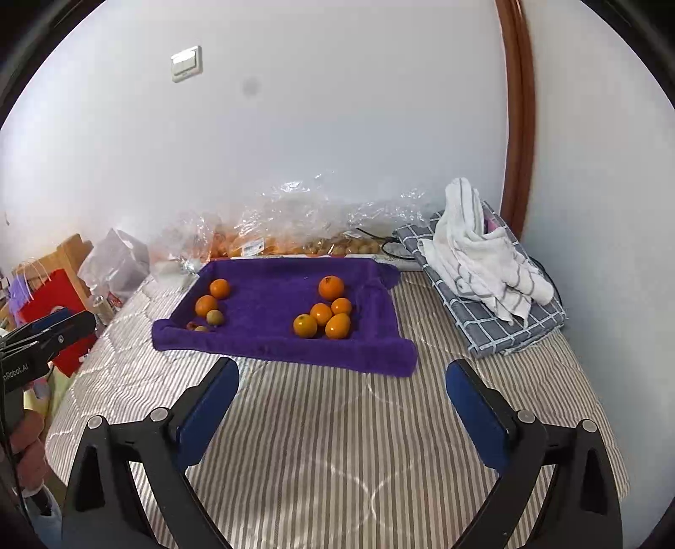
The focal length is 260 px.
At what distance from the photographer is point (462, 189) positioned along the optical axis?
397 millimetres

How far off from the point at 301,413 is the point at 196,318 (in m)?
0.26

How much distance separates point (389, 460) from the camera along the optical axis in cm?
21.8

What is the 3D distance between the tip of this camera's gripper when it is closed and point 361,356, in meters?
0.19

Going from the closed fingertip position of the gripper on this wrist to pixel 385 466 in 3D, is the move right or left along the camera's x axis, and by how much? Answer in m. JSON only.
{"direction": "right", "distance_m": 0.042}

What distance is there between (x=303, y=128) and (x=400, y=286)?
1.299ft

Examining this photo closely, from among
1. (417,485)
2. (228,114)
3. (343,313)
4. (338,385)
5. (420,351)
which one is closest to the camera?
(417,485)

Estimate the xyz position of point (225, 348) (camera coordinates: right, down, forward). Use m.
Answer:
(-0.165, 0.086, 0.332)

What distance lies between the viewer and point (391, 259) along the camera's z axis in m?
0.48

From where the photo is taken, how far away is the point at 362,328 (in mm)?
359

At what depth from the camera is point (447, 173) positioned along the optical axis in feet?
1.77

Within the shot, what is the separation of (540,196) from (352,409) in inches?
23.64

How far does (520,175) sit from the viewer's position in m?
0.49

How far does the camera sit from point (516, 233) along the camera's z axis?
0.57 meters

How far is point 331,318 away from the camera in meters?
0.36

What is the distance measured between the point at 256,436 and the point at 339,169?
0.53m

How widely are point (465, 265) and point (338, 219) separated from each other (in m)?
0.26

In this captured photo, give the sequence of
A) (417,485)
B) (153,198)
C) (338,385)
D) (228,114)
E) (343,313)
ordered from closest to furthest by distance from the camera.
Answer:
(417,485) → (338,385) → (343,313) → (228,114) → (153,198)

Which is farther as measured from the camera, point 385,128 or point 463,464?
point 385,128

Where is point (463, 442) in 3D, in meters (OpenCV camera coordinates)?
(0.130, 0.168, 0.222)

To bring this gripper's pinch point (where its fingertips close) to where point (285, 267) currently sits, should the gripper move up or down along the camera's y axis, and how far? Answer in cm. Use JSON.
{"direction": "up", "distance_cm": 7.3}

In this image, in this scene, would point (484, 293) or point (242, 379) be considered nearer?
point (242, 379)

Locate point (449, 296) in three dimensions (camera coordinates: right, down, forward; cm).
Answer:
(15.8, 1.4, 36.6)

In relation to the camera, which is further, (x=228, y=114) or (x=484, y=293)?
(x=228, y=114)

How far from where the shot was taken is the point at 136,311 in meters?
0.43

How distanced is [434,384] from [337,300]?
0.18 m

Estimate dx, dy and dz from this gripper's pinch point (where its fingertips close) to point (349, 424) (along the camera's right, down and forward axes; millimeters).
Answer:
(7, 114, 128)
